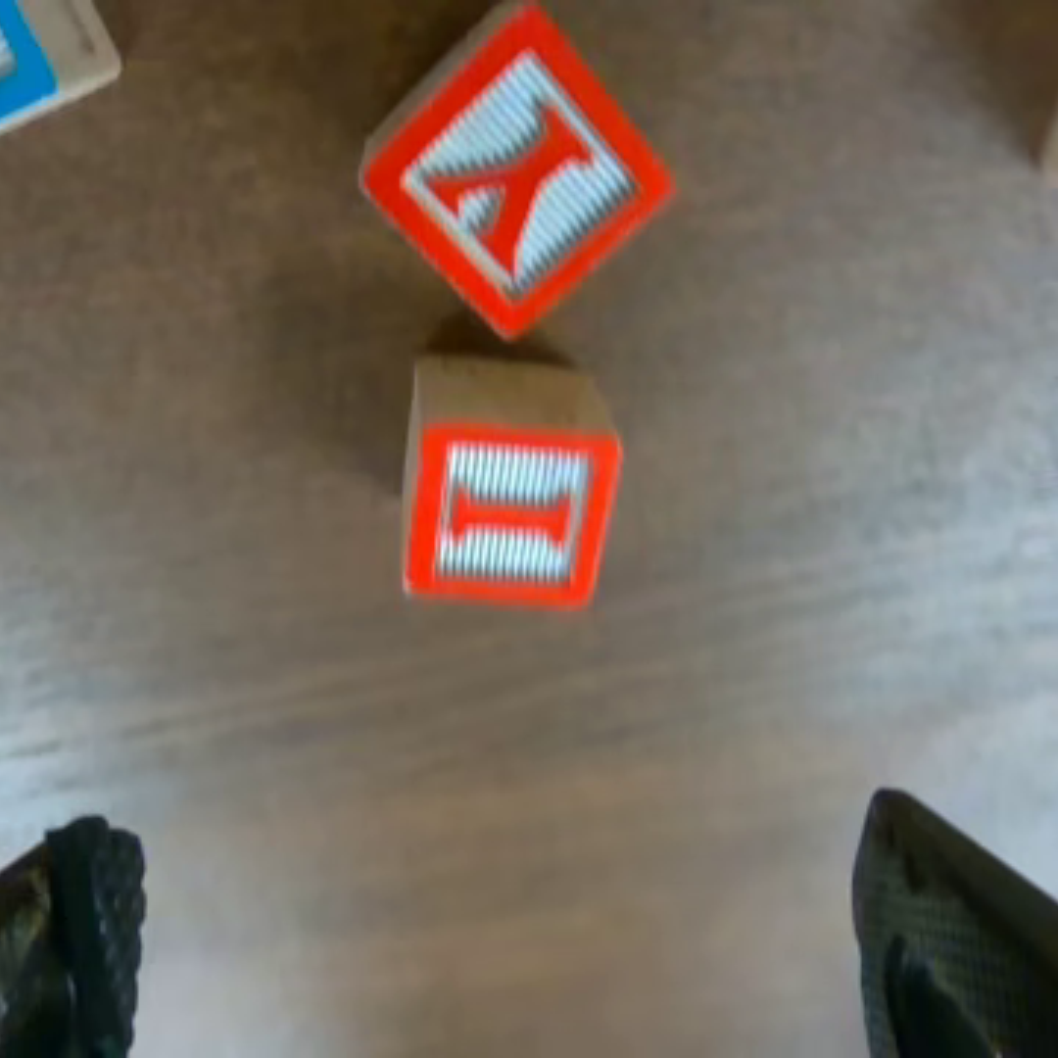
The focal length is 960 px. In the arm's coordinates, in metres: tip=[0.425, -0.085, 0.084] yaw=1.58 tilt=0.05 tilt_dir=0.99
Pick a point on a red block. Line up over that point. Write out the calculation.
Red block: at (512, 459)
Going straight down, the gripper lands at: (443, 563)
Offset right in the image ≈ 0.010 m
Offset up in the image ≈ 0.017 m
Image right, in the arm's axes = (cos(yaw), sin(yaw)) = (cos(1.58), sin(1.58)) = (-0.009, 1.000)
Image up, in the arm's axes = (-sin(yaw), cos(yaw)) = (-1.000, -0.009)
Move = offset right × image right + offset up × image up = 0.010 × (-0.009, 1.000) + 0.017 × (-1.000, -0.009) = (-0.017, 0.010) m
Goal = tip + move = (0.425, -0.085) + (-0.017, 0.010) = (0.408, -0.075) m
Length of the move = √((-0.017)² + 0.010²) = 0.01972 m
Lined up to begin with (within 0.02 m)? 0.01972 < 0.02, so yes
